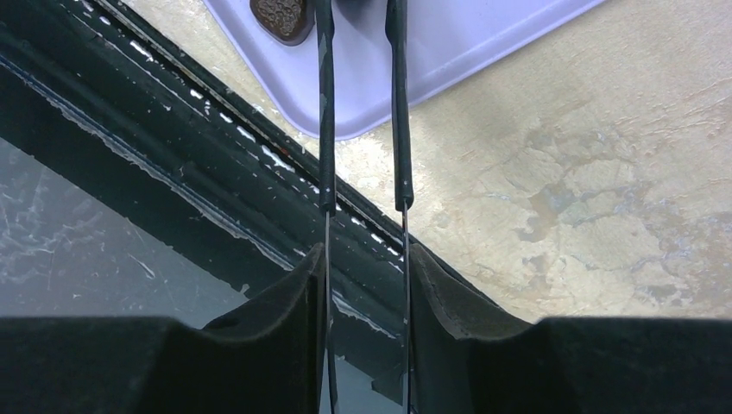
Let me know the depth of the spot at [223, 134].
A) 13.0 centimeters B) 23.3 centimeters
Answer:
B
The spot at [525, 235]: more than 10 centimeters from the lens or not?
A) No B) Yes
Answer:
B
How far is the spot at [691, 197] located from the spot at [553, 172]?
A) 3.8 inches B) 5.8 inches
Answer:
A
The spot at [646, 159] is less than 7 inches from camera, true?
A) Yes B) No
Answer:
B
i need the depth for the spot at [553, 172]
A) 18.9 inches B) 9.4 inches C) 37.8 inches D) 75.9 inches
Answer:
B
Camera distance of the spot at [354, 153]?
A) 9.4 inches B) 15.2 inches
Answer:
A
